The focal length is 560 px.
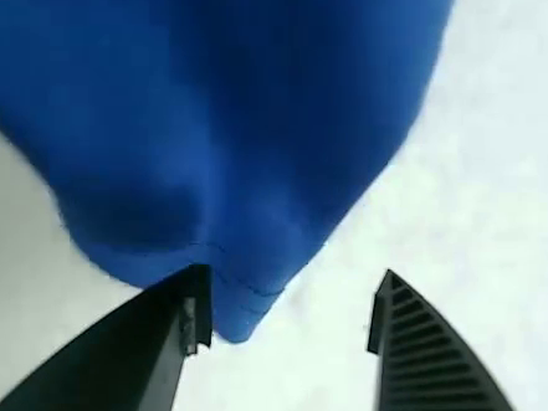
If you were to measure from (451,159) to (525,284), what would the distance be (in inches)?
1.62

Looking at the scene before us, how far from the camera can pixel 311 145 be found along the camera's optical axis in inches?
5.12

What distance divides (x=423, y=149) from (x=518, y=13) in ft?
0.109

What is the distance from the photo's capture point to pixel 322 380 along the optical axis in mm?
160

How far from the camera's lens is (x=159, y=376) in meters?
0.099

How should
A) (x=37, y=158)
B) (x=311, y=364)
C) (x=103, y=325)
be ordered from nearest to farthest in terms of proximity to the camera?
(x=103, y=325) < (x=37, y=158) < (x=311, y=364)

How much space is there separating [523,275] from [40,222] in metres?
0.122

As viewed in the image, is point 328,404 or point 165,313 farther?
point 328,404

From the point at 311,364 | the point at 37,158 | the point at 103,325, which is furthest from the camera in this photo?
the point at 311,364

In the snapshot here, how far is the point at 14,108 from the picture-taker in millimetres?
123

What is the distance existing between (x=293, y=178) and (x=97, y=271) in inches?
2.23

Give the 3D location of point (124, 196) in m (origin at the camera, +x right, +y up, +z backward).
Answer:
(-0.036, 0.002, -0.134)

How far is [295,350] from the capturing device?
15.5 centimetres

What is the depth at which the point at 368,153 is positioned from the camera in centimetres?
13.0

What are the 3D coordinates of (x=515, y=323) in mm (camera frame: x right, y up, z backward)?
(63, -31, -152)

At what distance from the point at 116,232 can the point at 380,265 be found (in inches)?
2.64

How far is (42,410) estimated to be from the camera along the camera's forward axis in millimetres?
84

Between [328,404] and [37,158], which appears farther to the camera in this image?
[328,404]

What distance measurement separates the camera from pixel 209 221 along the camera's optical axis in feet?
0.455

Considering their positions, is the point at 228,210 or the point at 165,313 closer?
the point at 165,313

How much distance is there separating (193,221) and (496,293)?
0.080 m

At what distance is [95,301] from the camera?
0.484 ft

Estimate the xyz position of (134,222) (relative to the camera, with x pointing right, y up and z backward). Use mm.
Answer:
(-34, -4, -137)
